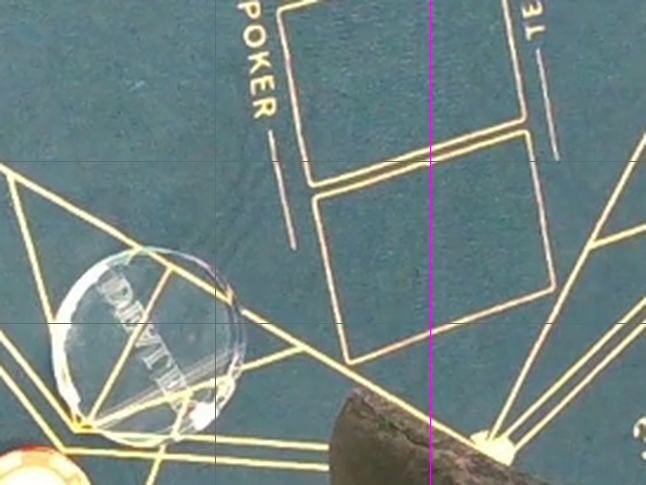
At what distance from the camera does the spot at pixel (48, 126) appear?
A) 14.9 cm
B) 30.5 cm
B) 30.5 cm

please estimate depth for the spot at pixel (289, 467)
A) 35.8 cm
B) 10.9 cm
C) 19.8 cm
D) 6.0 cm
A) 35.8 cm

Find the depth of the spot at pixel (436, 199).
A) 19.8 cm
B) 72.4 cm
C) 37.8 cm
C) 37.8 cm

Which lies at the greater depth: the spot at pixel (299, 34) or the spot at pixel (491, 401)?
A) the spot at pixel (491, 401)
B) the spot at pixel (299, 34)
A) the spot at pixel (491, 401)

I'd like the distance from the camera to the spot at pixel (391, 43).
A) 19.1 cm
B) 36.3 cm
B) 36.3 cm

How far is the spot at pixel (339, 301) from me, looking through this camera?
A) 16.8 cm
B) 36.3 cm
B) 36.3 cm

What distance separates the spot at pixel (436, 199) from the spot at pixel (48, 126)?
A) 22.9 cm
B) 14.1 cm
B) 14.1 cm

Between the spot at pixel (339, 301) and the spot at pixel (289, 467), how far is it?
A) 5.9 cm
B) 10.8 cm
A) 5.9 cm

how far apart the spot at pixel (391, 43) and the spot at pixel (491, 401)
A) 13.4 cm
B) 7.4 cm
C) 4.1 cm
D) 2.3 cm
A) 13.4 cm

